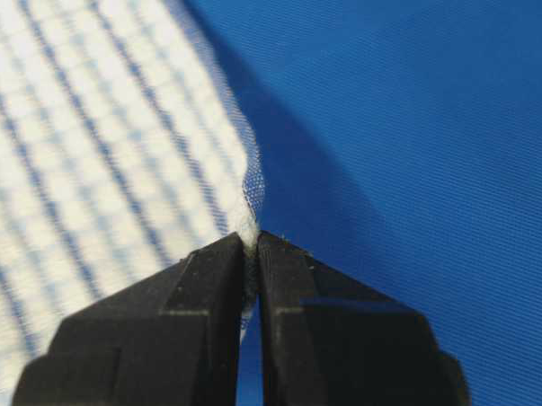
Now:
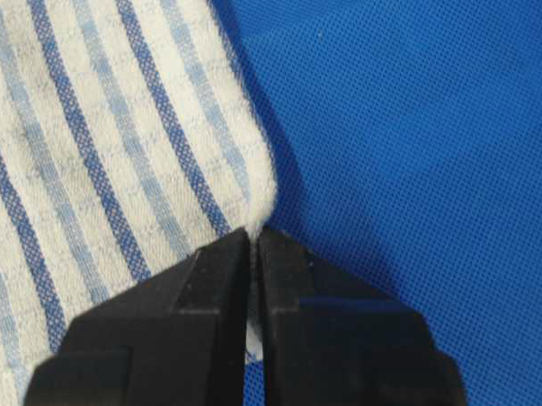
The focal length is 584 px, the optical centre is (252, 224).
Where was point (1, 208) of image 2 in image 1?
out of view
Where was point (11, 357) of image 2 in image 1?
out of view
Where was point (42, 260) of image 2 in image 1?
out of view
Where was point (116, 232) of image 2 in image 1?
out of view
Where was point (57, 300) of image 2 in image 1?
out of view
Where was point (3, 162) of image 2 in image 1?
out of view
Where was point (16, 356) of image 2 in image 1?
out of view
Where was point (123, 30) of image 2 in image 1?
out of view
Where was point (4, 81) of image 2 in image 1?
out of view
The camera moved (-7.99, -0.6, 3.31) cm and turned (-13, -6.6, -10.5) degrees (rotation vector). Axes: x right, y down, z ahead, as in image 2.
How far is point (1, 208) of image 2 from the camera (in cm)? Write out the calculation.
Match in image 1: out of view, so can't triangulate
Estimated depth ≈ 17.1 cm
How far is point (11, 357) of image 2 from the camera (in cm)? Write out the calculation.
Match in image 1: out of view, so can't triangulate
Estimated depth ≈ 16.6 cm
